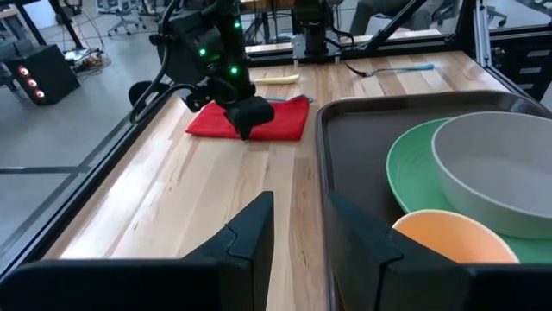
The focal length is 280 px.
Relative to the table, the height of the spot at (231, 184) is 0.0 centimetres.
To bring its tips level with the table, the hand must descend 20.4 centimetres.
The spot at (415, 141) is 2.9 centimetres above the table.
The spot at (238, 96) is 9.5 centimetres above the table.
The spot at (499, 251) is 8.9 centimetres above the table.
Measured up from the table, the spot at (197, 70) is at 16.9 centimetres.
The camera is 28.8 centimetres above the table.
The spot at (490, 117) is 7.2 centimetres above the table.
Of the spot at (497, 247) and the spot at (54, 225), the spot at (54, 225) is lower.
